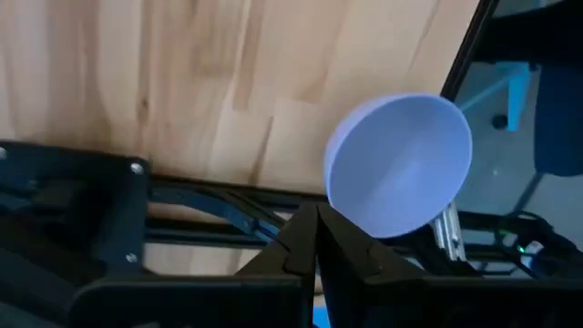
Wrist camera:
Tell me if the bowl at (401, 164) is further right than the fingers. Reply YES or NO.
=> YES
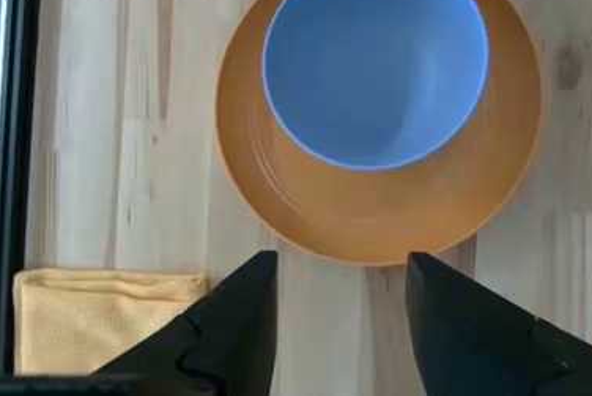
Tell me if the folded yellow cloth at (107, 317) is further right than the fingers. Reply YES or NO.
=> NO
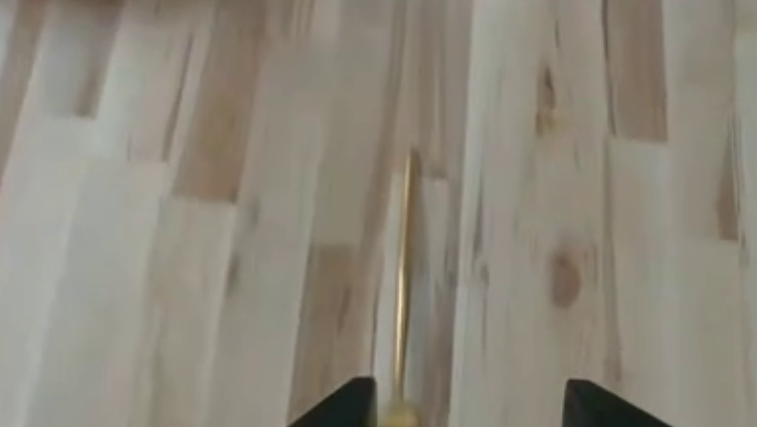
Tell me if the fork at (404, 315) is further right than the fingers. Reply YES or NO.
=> NO
